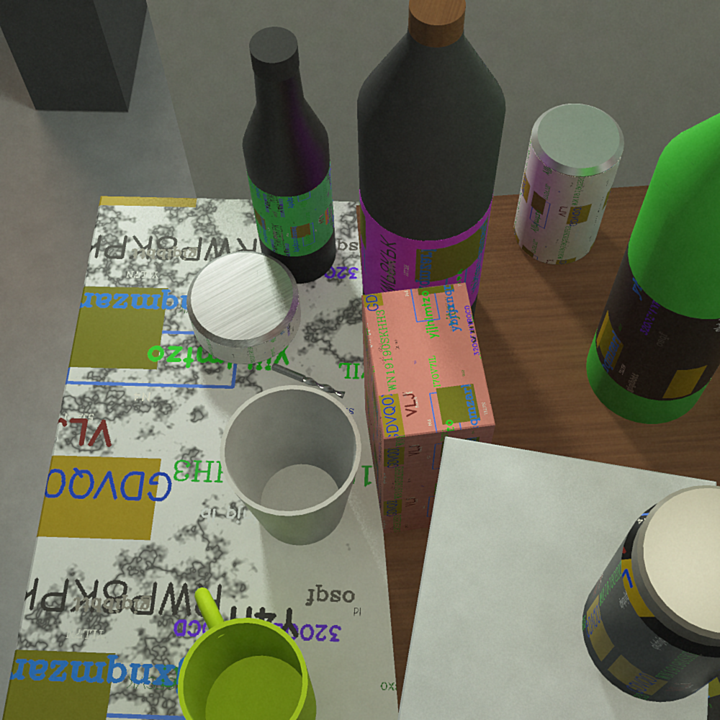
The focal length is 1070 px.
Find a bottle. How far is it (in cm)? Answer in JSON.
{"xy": [288, 162], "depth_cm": 71.8}
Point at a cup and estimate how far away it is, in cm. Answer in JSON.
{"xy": [292, 461], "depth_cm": 76.7}
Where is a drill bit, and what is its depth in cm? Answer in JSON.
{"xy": [305, 379], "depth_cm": 80.3}
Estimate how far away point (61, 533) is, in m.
0.755
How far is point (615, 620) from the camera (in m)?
0.457
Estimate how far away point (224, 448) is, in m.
0.674
